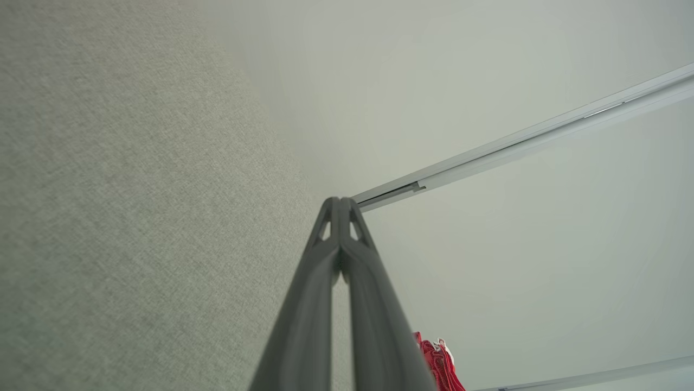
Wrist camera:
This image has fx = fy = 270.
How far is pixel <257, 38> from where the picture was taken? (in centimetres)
approximately 61.7 centimetres
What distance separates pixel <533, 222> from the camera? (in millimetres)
approximately 741 millimetres
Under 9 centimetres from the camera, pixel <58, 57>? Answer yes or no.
no
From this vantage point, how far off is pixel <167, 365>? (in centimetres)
approximately 14.8 centimetres
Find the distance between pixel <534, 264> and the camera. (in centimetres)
approximately 80.7 centimetres
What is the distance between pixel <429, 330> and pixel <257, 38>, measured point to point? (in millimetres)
approximately 1111 millimetres
